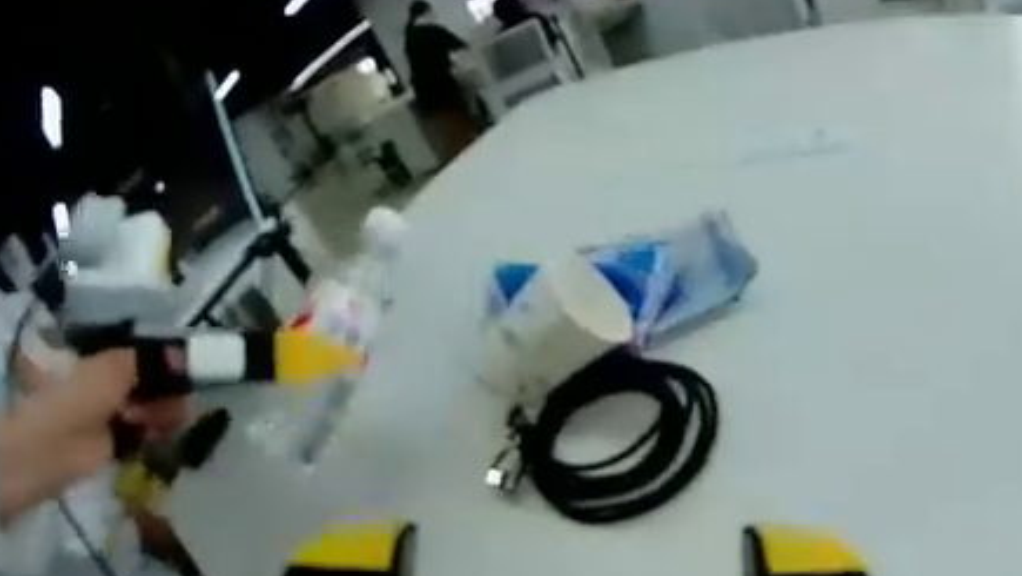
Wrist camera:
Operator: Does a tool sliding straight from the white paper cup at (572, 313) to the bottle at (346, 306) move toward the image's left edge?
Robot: Yes.
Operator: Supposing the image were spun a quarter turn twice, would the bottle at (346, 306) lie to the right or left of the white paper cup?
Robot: Right.
